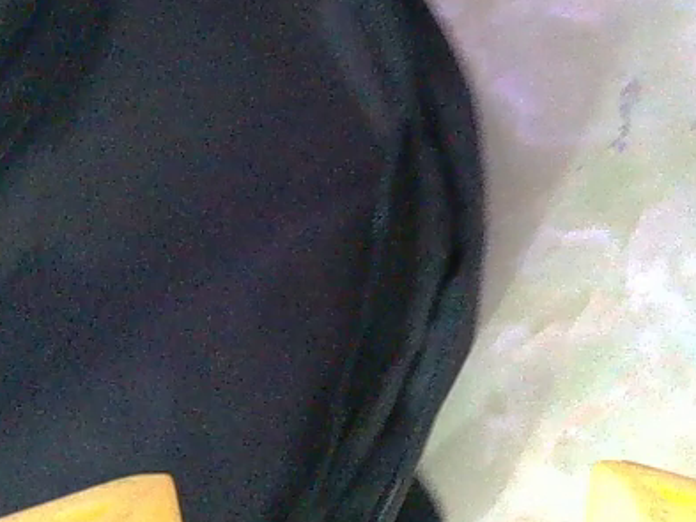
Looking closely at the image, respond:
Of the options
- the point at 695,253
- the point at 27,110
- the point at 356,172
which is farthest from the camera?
the point at 27,110

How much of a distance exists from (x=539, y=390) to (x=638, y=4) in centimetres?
13.4

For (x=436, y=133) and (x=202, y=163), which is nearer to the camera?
(x=436, y=133)

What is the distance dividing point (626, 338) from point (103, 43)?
8.48 inches

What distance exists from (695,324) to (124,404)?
0.184 meters

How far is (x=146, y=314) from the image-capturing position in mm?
240

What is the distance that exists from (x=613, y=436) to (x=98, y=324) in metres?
0.174

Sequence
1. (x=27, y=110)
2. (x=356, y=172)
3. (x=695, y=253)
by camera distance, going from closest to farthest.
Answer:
(x=695, y=253), (x=356, y=172), (x=27, y=110)

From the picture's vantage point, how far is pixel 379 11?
228 millimetres

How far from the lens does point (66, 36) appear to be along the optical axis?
0.862ft

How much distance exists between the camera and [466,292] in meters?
0.211

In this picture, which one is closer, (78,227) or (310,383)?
(310,383)

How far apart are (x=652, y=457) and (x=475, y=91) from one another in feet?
0.439

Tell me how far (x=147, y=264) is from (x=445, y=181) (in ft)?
0.354

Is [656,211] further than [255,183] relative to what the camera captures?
No

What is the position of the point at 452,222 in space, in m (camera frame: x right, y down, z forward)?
(0.032, -0.012, 0.213)

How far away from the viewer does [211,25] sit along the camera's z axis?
255 millimetres

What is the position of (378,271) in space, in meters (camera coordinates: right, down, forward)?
(0.010, 0.003, 0.222)

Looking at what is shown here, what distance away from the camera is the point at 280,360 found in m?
0.226

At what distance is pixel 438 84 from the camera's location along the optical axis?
221mm

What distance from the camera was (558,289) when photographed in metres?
0.222

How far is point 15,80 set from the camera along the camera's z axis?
0.260 metres

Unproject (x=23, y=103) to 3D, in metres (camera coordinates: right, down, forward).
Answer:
(-0.123, -0.060, 0.261)
